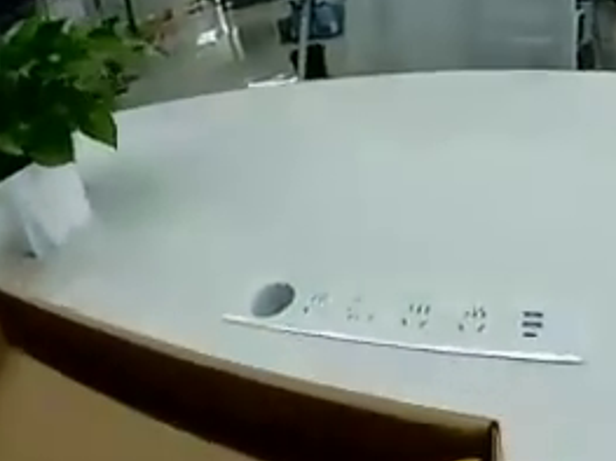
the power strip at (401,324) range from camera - 35.4 centimetres.
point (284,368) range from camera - 35.3 centimetres.
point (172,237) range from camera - 57.1 centimetres.
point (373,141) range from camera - 64.0 centimetres.
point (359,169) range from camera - 58.0 centimetres.
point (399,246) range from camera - 43.2 centimetres.
